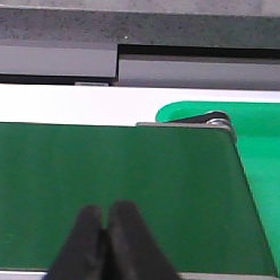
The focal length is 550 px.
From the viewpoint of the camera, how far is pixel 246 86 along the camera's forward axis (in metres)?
0.652

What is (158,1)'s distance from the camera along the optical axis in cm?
61.0

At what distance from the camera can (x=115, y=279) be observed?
90 mm

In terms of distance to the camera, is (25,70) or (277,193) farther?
(25,70)

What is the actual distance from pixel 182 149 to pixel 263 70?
0.845 ft

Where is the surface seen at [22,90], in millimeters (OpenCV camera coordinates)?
(-131, -55, 613)

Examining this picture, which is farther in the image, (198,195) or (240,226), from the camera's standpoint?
(198,195)

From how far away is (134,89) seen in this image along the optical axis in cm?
63.2

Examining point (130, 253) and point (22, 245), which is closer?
point (130, 253)

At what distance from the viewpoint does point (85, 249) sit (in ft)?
0.303

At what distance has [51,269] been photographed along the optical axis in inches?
3.43

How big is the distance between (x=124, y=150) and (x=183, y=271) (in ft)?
0.390

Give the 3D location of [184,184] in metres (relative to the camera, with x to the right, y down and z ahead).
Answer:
(0.031, 0.030, 0.389)

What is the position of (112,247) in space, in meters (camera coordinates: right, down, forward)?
(-0.005, 0.018, 0.094)

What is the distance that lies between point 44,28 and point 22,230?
0.994ft

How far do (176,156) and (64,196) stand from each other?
92mm

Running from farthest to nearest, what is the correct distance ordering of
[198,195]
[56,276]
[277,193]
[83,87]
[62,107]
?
[83,87], [62,107], [277,193], [198,195], [56,276]

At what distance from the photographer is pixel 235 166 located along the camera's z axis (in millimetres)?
409

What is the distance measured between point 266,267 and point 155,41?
332 mm

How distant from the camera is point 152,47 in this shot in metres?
0.632

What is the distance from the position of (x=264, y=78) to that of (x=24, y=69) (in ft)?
0.904

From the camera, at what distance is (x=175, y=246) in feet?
1.119

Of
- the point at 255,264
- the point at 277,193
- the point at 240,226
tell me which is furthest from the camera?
the point at 277,193
